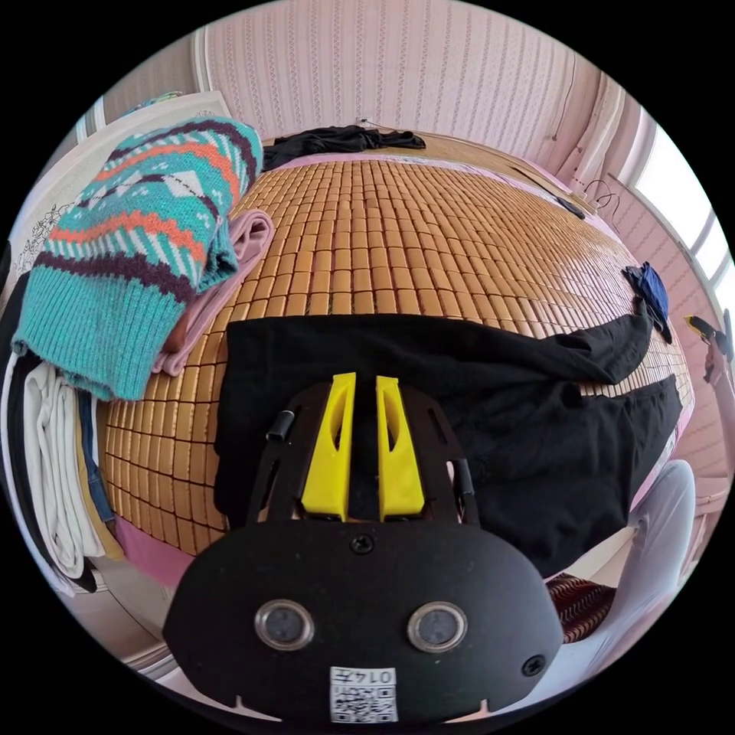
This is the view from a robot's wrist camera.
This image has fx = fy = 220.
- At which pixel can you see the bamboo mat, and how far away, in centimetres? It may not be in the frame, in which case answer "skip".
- [398, 237], 30.3 cm
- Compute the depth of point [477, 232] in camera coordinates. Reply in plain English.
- Point [477, 232] lies at roughly 34.2 cm from the camera.
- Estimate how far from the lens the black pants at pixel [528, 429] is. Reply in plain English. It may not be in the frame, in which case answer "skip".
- The distance from the camera to the black pants at pixel [528, 429] is 19.2 cm.
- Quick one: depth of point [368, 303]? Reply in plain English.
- The distance between the lens and point [368, 303] is 25.1 cm.
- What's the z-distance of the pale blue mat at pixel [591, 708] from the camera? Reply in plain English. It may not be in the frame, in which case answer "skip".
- skip
